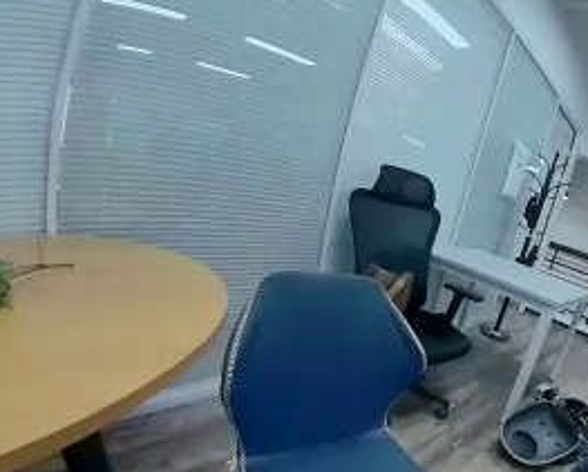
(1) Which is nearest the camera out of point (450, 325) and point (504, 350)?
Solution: Point (450, 325)
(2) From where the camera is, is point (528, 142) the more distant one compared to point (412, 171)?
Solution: Yes
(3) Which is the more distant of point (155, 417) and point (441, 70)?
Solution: Point (441, 70)
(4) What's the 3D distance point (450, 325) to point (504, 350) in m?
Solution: 1.26 m
